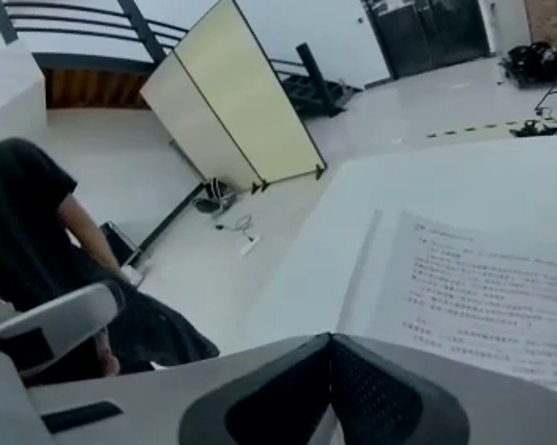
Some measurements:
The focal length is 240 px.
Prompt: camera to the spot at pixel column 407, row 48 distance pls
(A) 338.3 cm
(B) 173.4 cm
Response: (A) 338.3 cm

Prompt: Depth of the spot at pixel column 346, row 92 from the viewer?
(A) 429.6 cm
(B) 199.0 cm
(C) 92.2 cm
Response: (A) 429.6 cm

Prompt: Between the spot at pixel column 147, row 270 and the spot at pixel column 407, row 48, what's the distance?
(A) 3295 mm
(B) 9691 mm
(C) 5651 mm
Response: (C) 5651 mm

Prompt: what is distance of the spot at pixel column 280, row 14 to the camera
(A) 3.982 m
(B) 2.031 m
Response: (A) 3.982 m

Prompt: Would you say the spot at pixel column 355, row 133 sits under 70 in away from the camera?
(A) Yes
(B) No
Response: (B) No

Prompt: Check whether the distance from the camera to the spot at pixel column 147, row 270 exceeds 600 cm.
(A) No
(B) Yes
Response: (A) No

